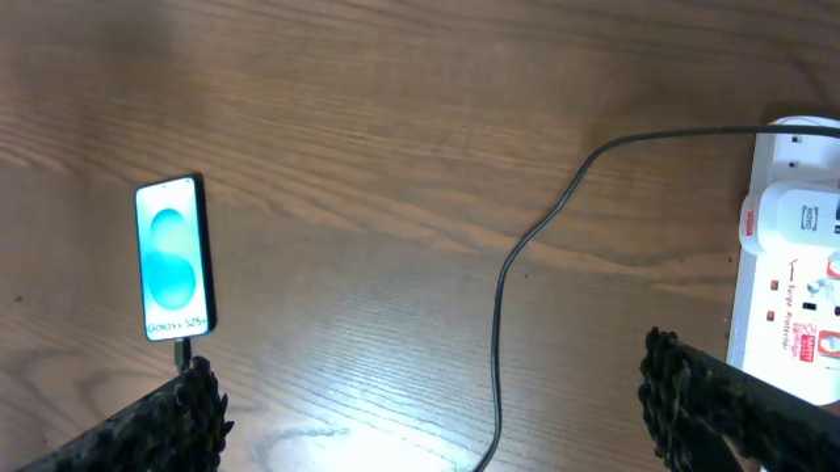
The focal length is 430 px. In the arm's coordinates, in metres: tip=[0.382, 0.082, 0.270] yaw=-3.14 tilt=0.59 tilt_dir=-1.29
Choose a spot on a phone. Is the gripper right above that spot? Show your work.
Phone: at (173, 240)
Where the gripper would land: (476, 317)
Error right in the image ~ -0.295 m
Error up in the image ~ 0.068 m
Image right, in the arm's axes = (cos(yaw), sin(yaw)) = (cos(-3.14), sin(-3.14)) = (-1.000, -0.002)
Image up, in the arm's axes = (-sin(yaw), cos(yaw)) = (0.002, -1.000)
Move = error right * image right + error up * image up = -0.295 * (-1.000, -0.002) + 0.068 * (0.002, -1.000) = (0.295, -0.067) m
Goal = tip + move = (0.382, 0.082) + (0.295, -0.067) = (0.677, 0.015) m
Length of the move = sqrt(0.295**2 + (-0.067)**2) = 0.303 m
Lined up (within 0.02 m)? 0.303 >= 0.02, so no
